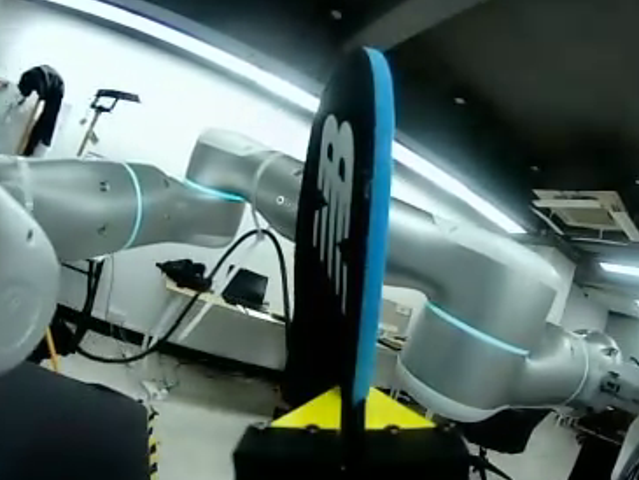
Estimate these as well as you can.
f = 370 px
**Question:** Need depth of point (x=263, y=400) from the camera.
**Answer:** roughly 287.1 centimetres

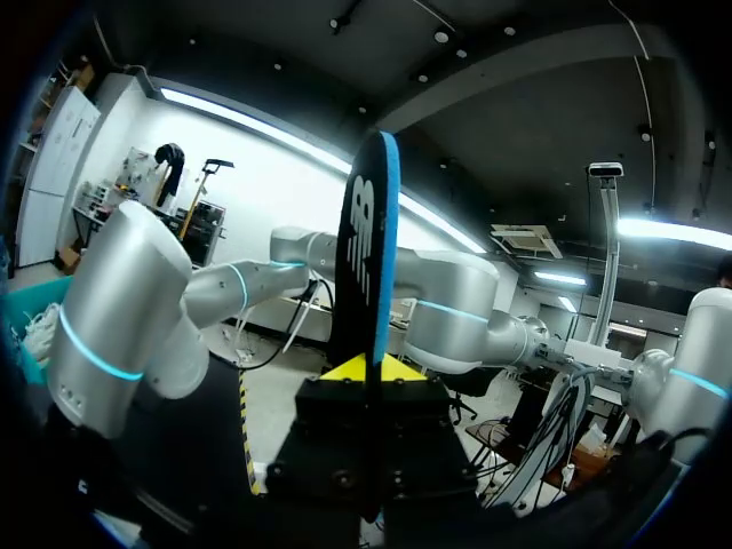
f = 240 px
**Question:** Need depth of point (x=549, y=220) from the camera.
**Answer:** roughly 290.1 centimetres

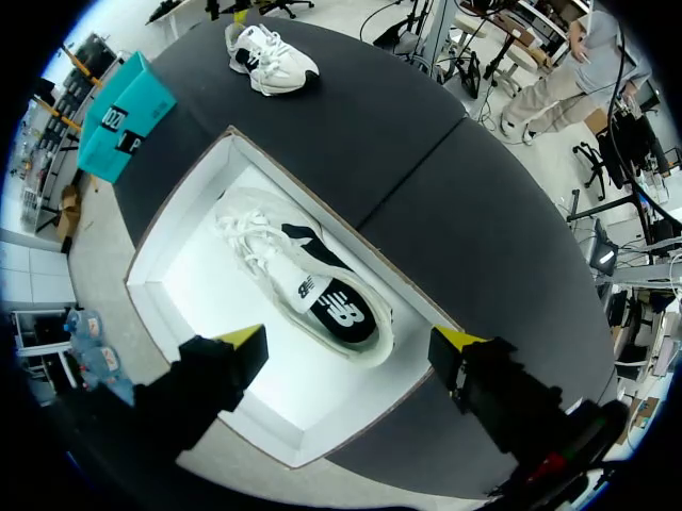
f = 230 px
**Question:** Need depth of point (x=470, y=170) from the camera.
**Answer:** roughly 32.9 centimetres

